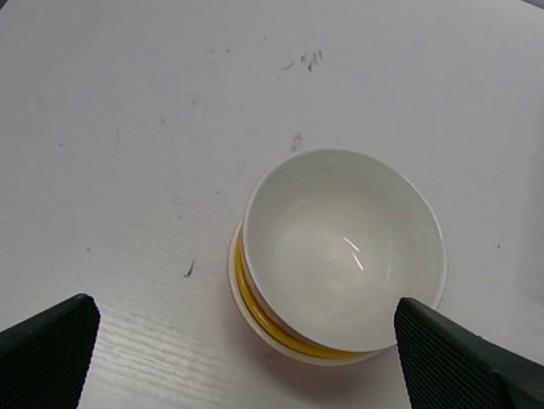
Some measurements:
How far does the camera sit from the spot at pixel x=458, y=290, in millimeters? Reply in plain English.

The camera is 385 millimeters from the spot at pixel x=458, y=290.

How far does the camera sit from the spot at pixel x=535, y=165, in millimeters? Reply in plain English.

The camera is 450 millimeters from the spot at pixel x=535, y=165.

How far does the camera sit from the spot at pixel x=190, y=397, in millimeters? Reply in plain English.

The camera is 319 millimeters from the spot at pixel x=190, y=397.

